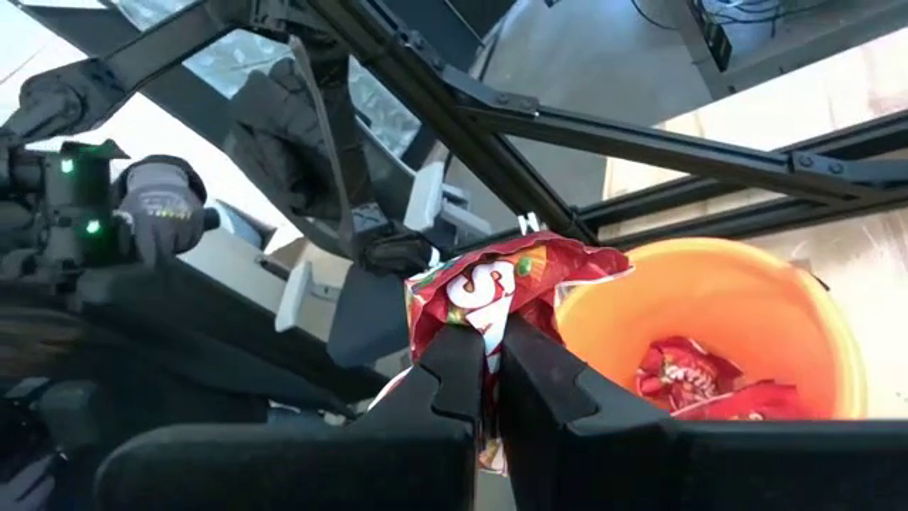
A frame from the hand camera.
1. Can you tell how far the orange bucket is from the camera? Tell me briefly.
Measured from the camera, the orange bucket is 26.4 cm away.
